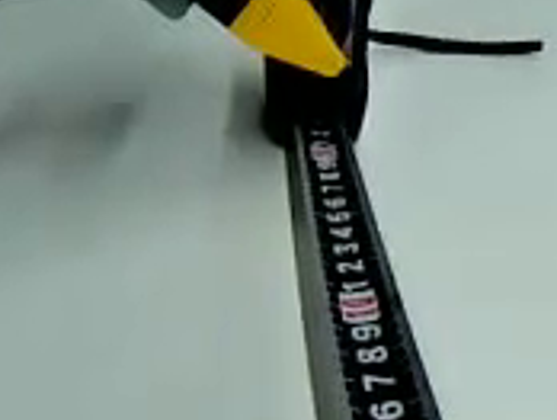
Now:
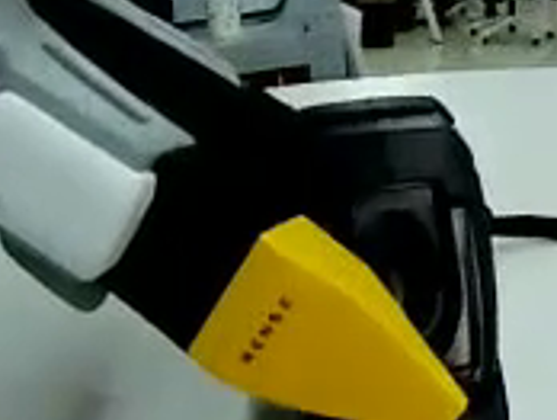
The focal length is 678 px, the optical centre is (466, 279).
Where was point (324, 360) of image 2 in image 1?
[281, 29]
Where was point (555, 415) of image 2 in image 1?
[400, 120]
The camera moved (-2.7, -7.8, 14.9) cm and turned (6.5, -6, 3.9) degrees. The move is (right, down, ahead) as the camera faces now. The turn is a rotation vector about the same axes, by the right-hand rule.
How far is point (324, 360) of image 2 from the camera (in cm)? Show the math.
Match in image 1: (281, 29)
Lens distortion: too large to triangulate
Estimated depth ~ 11.2 cm
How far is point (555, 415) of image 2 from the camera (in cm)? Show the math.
Match in image 1: (400, 120)
Lens distortion: small
Corrected for the turn = (400, 120) rotated by (-6.5, 6, -3.9) degrees = (464, 202)
Disparity in y = 202 - 415 = -213 px
Pixels from centre = 202 - 279 = -77 px
Depth = (focal length * move down - pixels from centre * move ahead) / disparity = (678 * (-7.8) - (-77) * 14.9) / (-213) = (-5288.4 - (-1147.3)) / (-213) = -4141.1 / (-213) = 19.4 cm
